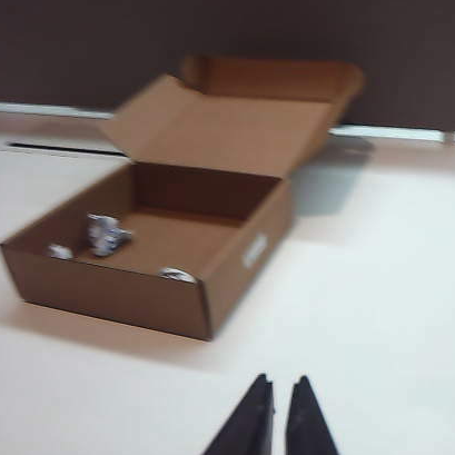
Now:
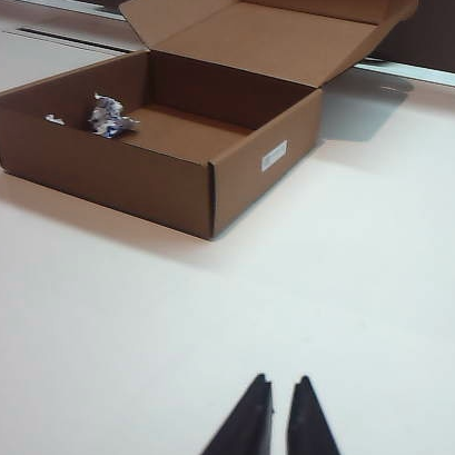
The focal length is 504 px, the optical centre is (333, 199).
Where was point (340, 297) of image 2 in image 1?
[325, 377]
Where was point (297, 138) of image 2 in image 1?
[273, 229]
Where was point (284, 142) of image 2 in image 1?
[261, 238]
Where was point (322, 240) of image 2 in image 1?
[305, 323]
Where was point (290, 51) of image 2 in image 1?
[258, 143]
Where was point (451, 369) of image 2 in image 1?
[422, 431]
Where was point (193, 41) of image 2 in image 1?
[170, 146]
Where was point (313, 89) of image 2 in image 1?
[281, 180]
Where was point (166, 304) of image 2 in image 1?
[178, 409]
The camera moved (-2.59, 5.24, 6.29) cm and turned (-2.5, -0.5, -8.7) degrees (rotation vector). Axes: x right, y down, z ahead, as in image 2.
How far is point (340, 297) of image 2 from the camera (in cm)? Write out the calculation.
Same point in image 1: (325, 377)
Lens distortion: small
Without the rotation = (325, 377) rotated by (2.5, 0.5, 8.7) degrees = (305, 350)
Parallax in y = 350 - 297 = 53 px
Pixels from centre = 350 - 199 = 151 px
Depth = (focal length * move down - pixels from centre * move ahead) / parallax = (504 * 5.24 - 151 * 6.29) / 53 = (2640.96 - 949.79) / 53 = 1691.17 / 53 = 31.9 cm
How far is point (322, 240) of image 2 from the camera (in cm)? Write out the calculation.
Same point in image 1: (305, 323)
Lens distortion: small
Without the rotation = (305, 323) rotated by (2.5, 0.5, 8.7) degrees = (293, 295)
Parallax in y = 295 - 240 = 55 px
Pixels from centre = 295 - 199 = 96 px
Depth = (focal length * move down - pixels from centre * move ahead) / parallax = (504 * 5.24 - 96 * 6.29) / 55 = (2640.96 - 603.84) / 55 = 2037.12 / 55 = 37.0 cm
